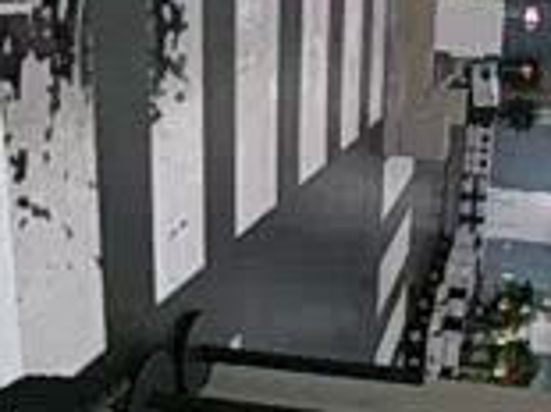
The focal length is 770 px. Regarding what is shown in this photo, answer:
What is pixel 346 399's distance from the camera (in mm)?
3134

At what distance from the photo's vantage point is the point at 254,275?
367.3 cm

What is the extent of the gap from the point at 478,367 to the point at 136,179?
8.535 m

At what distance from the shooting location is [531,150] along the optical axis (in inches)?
529.60

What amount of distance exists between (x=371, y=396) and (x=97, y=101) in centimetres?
164.9

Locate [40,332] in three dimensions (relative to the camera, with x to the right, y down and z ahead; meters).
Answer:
(-0.584, 0.320, 2.095)

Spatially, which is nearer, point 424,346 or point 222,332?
point 222,332

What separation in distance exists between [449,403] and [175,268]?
115.9cm

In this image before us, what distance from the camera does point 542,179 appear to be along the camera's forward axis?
1345.7 centimetres

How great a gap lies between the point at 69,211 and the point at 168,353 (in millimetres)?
862

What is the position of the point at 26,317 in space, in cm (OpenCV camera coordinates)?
(-59.6, 27.3, 202.1)

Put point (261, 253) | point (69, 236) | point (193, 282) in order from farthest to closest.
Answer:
1. point (261, 253)
2. point (193, 282)
3. point (69, 236)

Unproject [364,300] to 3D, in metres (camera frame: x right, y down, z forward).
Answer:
(0.774, 0.802, 6.578)

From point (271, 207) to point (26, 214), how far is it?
195.6 centimetres

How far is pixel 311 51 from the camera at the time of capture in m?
4.194

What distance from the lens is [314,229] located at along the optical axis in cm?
464.5

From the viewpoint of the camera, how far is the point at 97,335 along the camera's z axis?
236.6cm

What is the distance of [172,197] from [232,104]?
0.603m

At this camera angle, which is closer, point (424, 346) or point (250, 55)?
point (250, 55)

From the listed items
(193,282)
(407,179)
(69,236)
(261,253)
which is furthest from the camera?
(407,179)

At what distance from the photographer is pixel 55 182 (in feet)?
6.803

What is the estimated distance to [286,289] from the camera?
4.226 m

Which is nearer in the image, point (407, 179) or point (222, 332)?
point (222, 332)
